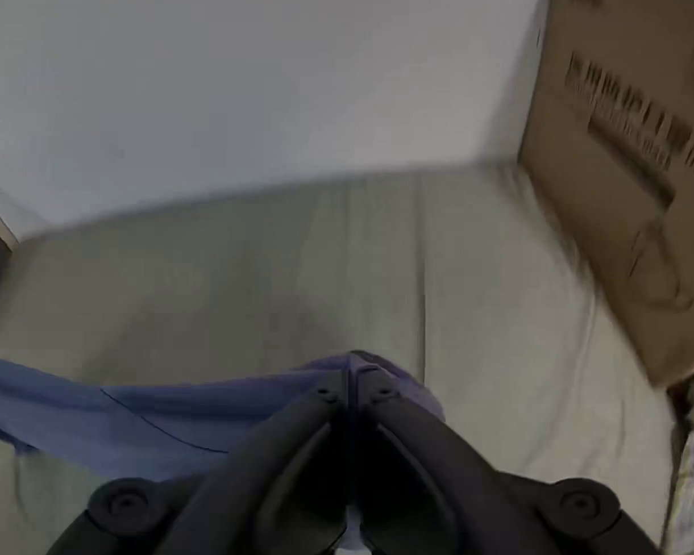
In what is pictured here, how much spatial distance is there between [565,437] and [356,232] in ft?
1.446

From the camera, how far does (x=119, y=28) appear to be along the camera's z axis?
0.354 m

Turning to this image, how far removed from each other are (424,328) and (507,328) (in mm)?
118

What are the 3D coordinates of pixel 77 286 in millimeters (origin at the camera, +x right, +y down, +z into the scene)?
(-540, 34, 504)

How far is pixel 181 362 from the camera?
411mm

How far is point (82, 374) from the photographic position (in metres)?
0.394

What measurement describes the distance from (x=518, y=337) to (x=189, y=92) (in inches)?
27.05

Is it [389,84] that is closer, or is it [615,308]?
[615,308]

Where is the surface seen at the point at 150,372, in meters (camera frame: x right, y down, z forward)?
(-0.282, 0.143, 0.402)

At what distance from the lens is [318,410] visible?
0.291 feet

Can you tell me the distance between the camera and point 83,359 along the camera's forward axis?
0.410m

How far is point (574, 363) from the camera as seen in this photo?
1.203ft

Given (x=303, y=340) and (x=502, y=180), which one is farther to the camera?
(x=502, y=180)

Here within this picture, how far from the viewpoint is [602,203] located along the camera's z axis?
41.4 centimetres

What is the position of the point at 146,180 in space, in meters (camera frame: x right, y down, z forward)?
(-0.463, -0.211, 0.628)

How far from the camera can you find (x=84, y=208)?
0.654 m

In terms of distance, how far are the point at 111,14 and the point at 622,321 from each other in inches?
39.63

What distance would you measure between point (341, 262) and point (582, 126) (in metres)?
0.484

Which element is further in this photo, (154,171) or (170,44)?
(154,171)

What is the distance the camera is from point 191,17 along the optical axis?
0.376 metres

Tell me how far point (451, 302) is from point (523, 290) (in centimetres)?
12.1
